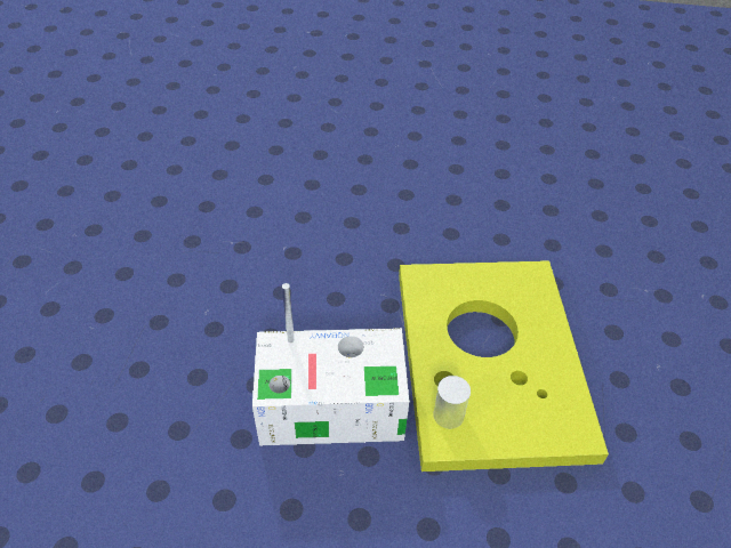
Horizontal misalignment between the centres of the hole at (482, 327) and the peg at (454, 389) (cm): 7
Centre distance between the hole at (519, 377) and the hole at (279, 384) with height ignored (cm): 15
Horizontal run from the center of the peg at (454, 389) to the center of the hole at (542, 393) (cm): 6
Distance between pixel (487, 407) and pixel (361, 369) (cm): 9
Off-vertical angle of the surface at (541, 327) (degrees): 90
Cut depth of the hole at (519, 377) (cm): 1
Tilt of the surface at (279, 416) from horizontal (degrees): 90
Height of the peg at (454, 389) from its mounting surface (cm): 3
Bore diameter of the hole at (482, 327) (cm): 5
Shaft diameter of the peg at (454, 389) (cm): 2
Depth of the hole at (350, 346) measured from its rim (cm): 2
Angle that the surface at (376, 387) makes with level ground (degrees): 0
